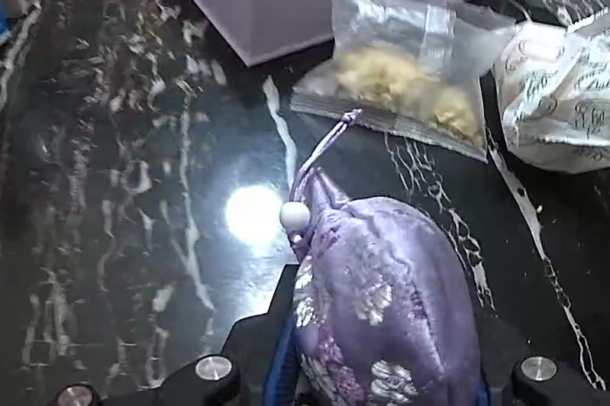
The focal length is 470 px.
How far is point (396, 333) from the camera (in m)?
0.08
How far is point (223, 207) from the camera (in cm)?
16.9
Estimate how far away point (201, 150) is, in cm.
18.3
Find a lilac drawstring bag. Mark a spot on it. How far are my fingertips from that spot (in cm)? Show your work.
Where the fingertips would meet: pixel (369, 279), depth ≈ 13.1 cm
Lilac drawstring bag: pixel (387, 342), depth ≈ 7.8 cm
Ahead = object depth - fingertip depth = 7.8 - 13.1 = -5.3 cm
Right of the fingertips ≈ 0.3 cm
Down from the fingertips ≈ -0.3 cm
Total distance = √(ahead² + right² + down²) = √((-5.3)² + 0.3² + (-0.3)²) = 5.3 cm
